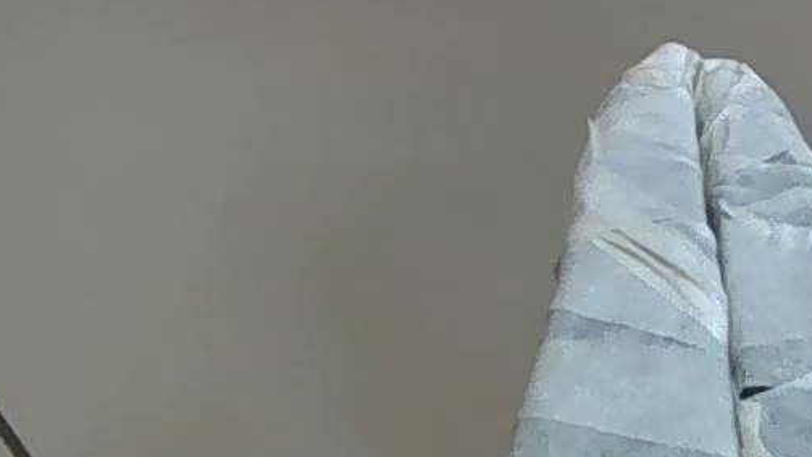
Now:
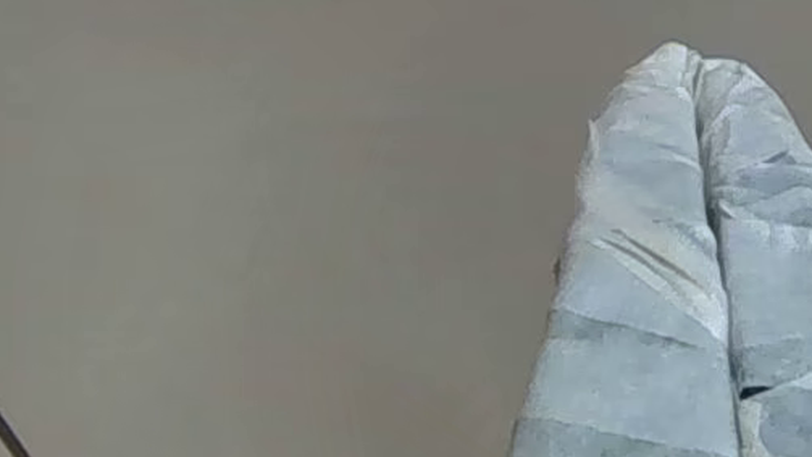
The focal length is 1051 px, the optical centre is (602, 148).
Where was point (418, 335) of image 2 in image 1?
[379, 48]
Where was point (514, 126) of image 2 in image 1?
out of view
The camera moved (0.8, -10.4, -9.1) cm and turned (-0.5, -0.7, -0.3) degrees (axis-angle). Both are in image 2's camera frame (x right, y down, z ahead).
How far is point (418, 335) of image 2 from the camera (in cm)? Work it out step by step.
Same point in image 1: (379, 48)
Lens distortion: small
Without the rotation = (379, 48) rotated by (0.5, 0.7, 0.3) degrees = (393, 38)
Parallax in y = 38 - 335 = -297 px
Pixels from centre = 38 - 148 = -110 px
Depth = (focal length * move down - pixels from centre * move ahead) / parallax = (1051 * (-10.4) - (-110) * (-9.1)) / (-297) = (-10930.4 - 1001) / (-297) = -11931.4 / (-297) = 40.2 cm
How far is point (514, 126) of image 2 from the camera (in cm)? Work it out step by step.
Same point in image 1: out of view, so can't triangulate
Depth: about 34.5 cm
